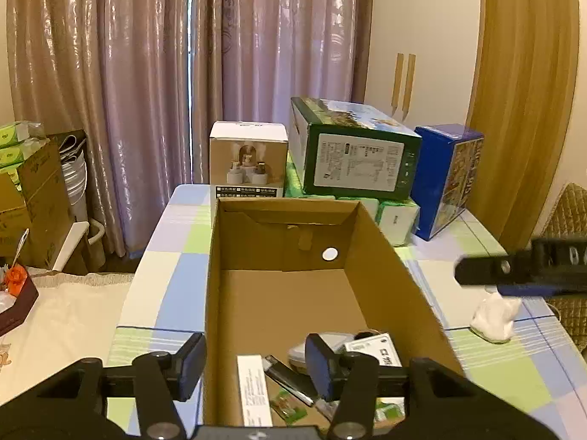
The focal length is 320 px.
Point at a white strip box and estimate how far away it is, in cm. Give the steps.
Pixel: (253, 388)
Edges: (239, 392), (267, 389)
Size in pixels = sqrt((267 - 239)^2 + (392 - 389)^2) = 28 px
Actual size: about 2.8 cm
Distance = focal length * actual size / size in pixels = 320 * 2.8 / 28 = 32.0 cm
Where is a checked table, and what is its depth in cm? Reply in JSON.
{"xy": [176, 282], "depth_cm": 48.9}
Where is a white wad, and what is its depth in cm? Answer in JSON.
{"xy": [494, 315], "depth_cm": 39.5}
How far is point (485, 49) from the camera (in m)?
0.520
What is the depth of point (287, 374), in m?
0.354
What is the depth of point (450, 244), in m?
0.616
